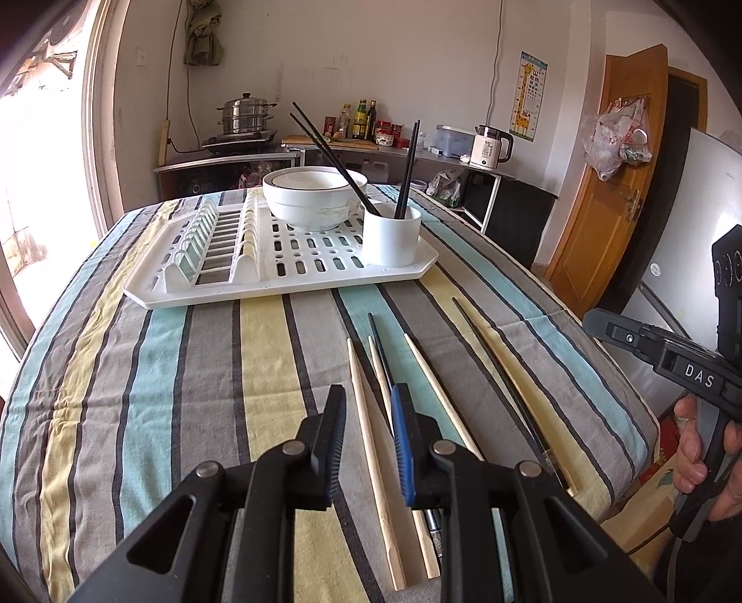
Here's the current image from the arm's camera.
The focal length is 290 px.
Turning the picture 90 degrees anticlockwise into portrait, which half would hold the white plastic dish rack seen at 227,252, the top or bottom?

bottom

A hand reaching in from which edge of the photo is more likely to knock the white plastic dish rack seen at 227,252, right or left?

left

